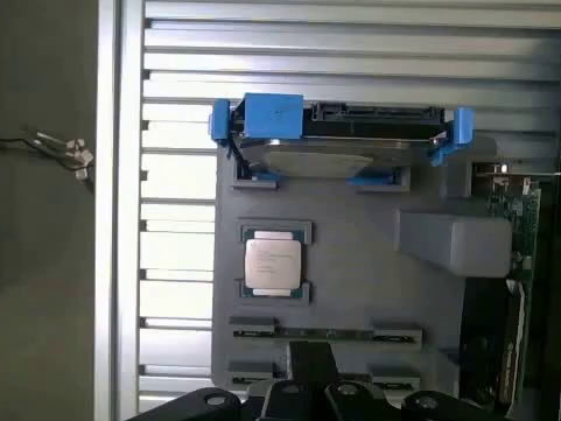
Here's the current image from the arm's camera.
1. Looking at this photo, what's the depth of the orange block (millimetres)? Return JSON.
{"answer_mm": null}
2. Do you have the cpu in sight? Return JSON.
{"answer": true}
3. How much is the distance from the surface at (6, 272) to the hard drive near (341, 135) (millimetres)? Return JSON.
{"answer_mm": 1241}
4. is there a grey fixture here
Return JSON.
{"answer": true}
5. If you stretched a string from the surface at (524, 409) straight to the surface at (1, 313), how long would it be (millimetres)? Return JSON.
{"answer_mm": 1248}
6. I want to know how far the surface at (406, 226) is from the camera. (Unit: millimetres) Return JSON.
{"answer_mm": 334}
